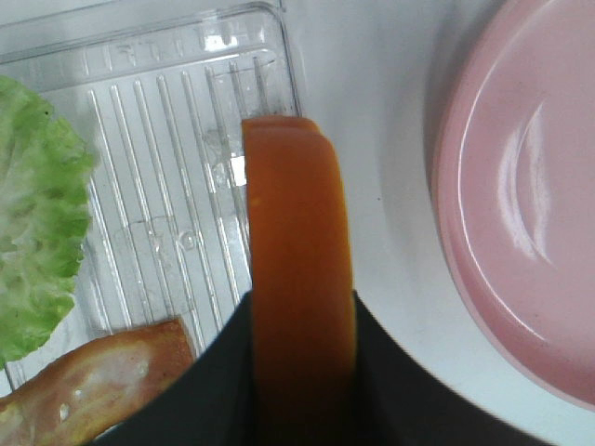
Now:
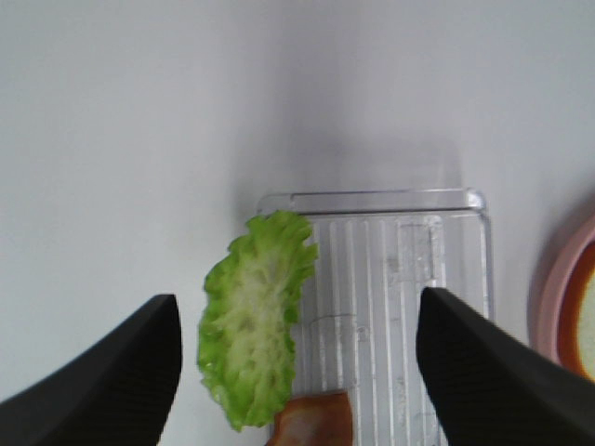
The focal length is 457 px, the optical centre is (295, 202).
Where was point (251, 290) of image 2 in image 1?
out of view
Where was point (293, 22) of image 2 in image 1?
out of view
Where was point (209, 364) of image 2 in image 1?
out of view
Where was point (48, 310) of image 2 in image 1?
out of view
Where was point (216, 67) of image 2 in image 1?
out of view
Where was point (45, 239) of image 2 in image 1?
out of view
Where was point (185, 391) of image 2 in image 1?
out of view
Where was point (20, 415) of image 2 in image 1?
on the gripper
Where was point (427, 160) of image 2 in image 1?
out of view
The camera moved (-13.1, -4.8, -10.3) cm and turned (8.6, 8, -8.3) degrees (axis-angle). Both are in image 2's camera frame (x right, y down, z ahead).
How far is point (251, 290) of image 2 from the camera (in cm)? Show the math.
In image 1: out of view, so can't triangulate
Depth by eye ≈ 22.7 cm
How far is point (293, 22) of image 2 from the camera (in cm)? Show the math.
In image 1: out of view, so can't triangulate
Depth by eye ≈ 30.5 cm
